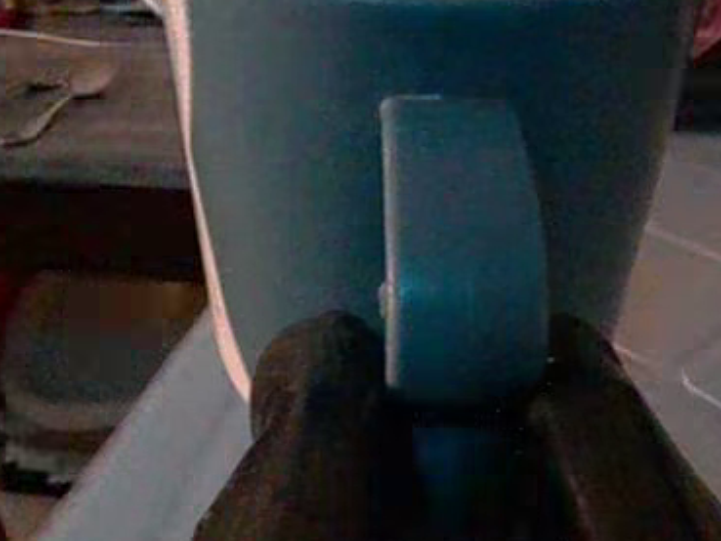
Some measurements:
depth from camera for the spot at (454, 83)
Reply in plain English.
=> The photo places the spot at (454, 83) at a depth of 86 mm.
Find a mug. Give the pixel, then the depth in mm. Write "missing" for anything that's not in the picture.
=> (428, 102), 86 mm
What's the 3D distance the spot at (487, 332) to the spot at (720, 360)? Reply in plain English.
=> Going straight from the spot at (487, 332) to the spot at (720, 360) covers 237 mm.
